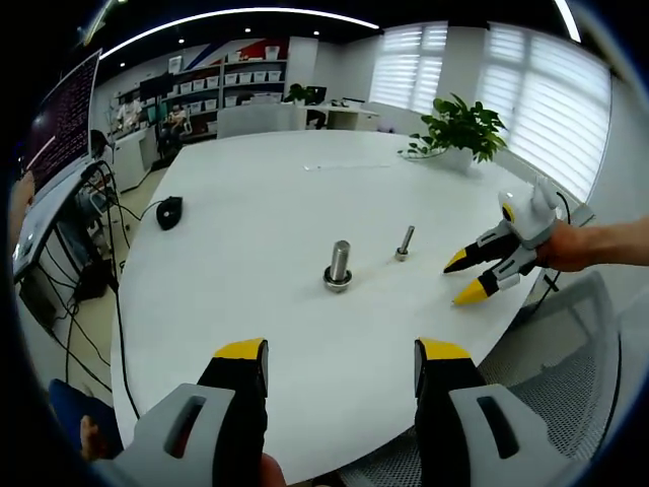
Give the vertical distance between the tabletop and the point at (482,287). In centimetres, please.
5.3 cm.

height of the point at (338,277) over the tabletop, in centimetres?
1.5 cm.

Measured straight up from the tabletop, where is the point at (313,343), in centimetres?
0.0 cm.

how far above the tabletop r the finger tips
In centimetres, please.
10.3 cm.

